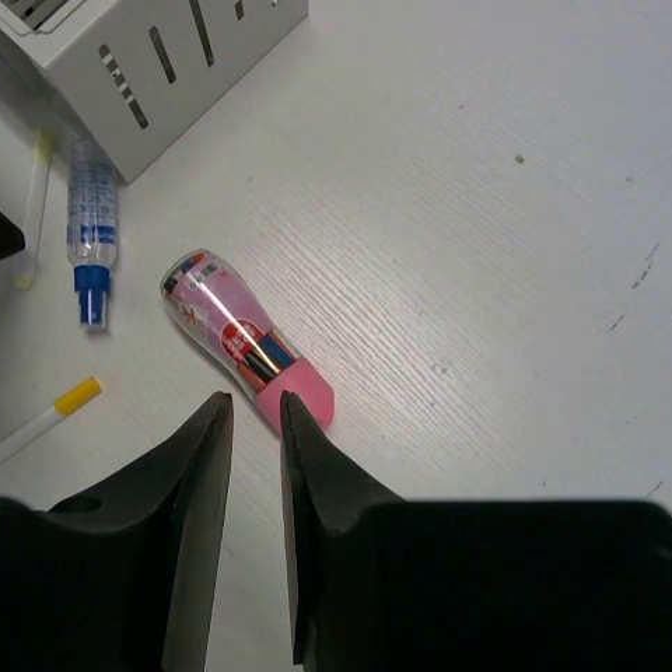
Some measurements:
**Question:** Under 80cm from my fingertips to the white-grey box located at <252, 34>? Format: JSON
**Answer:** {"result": true}

